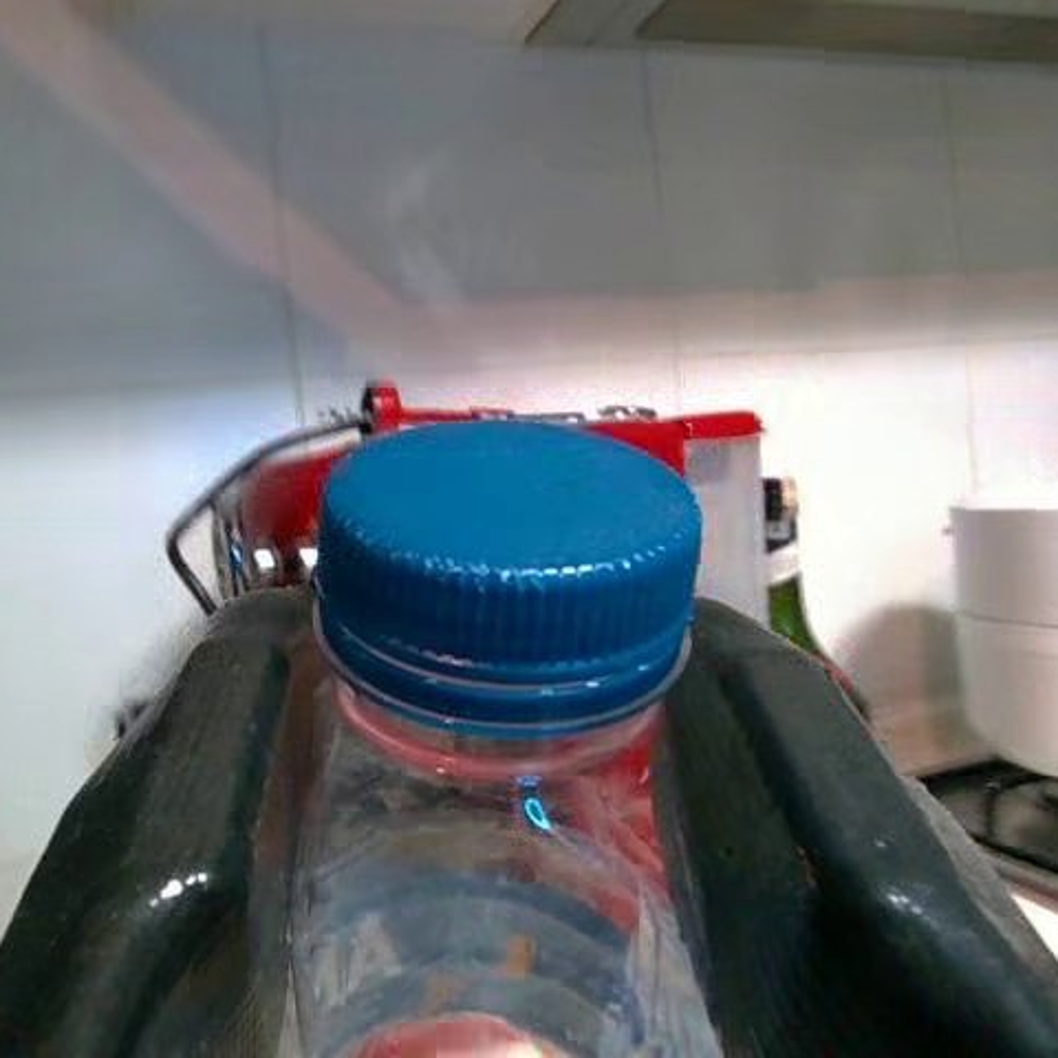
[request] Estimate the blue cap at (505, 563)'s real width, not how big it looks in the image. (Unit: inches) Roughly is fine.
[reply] Approximately 1 inch.
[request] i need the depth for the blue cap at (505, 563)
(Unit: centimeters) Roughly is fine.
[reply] About 6 centimeters.
